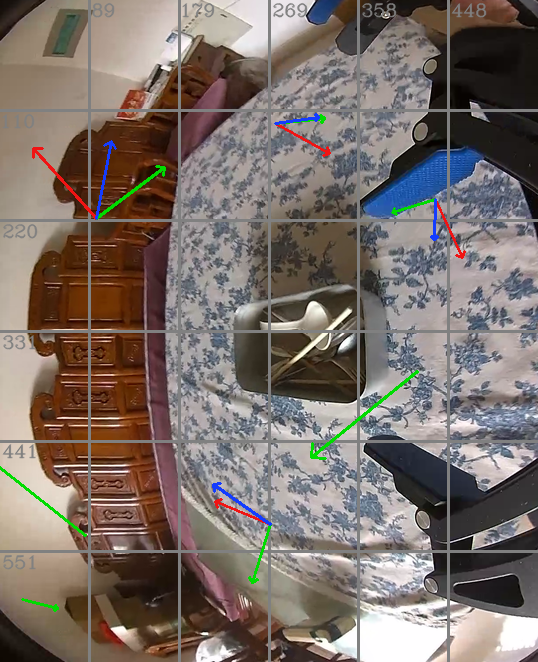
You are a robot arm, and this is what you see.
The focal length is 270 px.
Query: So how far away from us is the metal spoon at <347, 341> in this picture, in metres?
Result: Approximately 0.281 metres.
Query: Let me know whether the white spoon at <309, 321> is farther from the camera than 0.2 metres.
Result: Yes.
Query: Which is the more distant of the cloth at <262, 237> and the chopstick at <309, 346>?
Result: The cloth.
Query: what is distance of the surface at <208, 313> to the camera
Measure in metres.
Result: Approximately 0.561 metres.
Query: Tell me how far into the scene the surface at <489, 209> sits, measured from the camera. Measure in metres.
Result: Approximately 0.187 metres.
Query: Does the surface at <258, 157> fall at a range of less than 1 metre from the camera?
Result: Yes.
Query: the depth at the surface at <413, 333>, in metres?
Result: Approximately 0.259 metres.
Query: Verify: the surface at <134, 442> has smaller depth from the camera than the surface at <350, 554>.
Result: No.
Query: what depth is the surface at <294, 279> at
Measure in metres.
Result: Approximately 0.387 metres.
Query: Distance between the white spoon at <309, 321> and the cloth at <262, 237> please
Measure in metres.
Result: Approximately 0.197 metres.
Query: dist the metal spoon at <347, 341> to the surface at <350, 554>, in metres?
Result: Approximately 0.328 metres.
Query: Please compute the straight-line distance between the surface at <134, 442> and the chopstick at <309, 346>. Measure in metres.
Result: Approximately 1.310 metres.
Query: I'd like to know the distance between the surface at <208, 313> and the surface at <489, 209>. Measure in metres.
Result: Approximately 0.520 metres.
